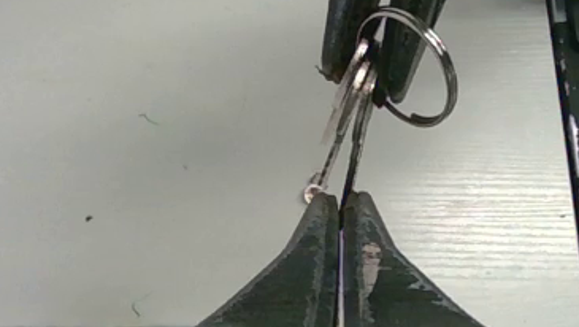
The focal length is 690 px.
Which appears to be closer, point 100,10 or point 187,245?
point 187,245

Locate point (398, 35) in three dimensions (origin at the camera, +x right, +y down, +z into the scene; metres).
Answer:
(0.019, -0.022, 0.116)

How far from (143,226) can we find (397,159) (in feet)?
0.61

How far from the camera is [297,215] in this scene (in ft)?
1.61

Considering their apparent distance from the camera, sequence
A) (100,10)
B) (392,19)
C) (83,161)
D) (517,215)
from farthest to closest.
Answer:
(100,10)
(83,161)
(517,215)
(392,19)

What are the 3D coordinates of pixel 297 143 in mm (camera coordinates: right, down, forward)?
(7, -15, 505)

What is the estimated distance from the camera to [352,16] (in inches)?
4.61

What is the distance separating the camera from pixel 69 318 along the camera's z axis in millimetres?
483

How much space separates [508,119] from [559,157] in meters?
0.05

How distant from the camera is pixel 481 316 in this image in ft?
1.52

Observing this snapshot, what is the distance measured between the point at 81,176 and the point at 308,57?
7.37 inches

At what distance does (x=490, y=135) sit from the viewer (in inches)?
19.54

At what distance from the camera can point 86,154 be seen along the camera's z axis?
0.52 meters

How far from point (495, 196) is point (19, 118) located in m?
0.35

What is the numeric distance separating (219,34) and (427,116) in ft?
0.57

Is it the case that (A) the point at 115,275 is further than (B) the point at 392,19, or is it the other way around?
(A) the point at 115,275

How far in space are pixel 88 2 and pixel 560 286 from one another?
1.361 feet

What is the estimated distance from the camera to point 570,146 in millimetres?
491

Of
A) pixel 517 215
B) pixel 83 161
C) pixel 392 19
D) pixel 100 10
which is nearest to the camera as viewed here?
pixel 392 19

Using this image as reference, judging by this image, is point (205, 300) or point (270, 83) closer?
point (205, 300)

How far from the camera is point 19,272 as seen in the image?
1.623 ft

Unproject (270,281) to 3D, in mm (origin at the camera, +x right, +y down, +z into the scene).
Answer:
(-2, 16, 97)

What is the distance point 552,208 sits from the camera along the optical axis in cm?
47.9
